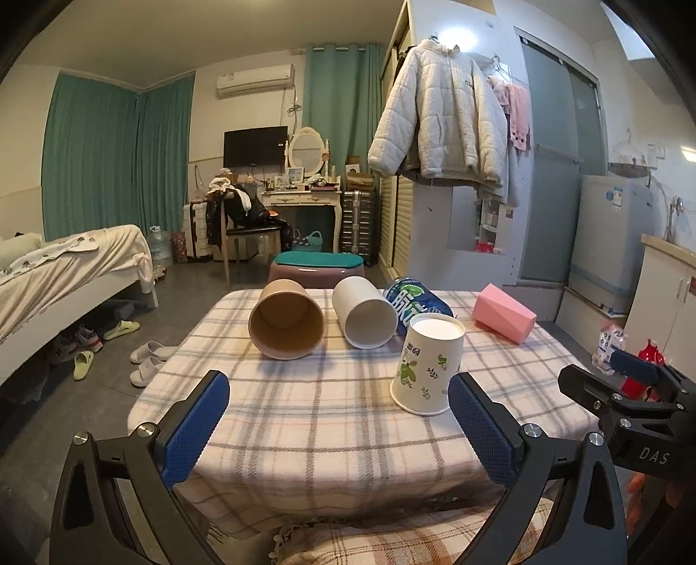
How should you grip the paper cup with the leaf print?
Gently by its sides, without crushing it
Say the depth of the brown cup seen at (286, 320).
36.3 centimetres
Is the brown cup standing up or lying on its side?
Lying on its side
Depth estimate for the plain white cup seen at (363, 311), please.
32.5 centimetres
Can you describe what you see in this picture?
A gripper with blue pads reaches toward a plaid-covered table holding several cups and a blue-and-green item, in a room with a bed, a desk, green curtains and a hanging white jacket.
